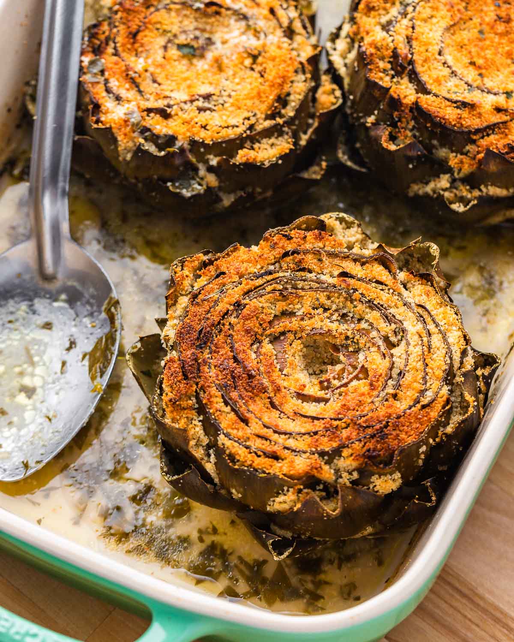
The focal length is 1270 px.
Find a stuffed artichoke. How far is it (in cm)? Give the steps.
Pixel: (312, 383)
Opposite edges: (129, 363), (484, 401)
Apparent span = sqrt((484 - 129)^2 + (401 - 363)^2) = 357 px
Physical span: about 11.0 cm
Distance = focal length * physical span / apparent span = 1270 * 11.0 / 357 = 39.1 cm
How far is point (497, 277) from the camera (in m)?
0.457
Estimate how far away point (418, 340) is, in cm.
39.6
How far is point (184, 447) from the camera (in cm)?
38.8
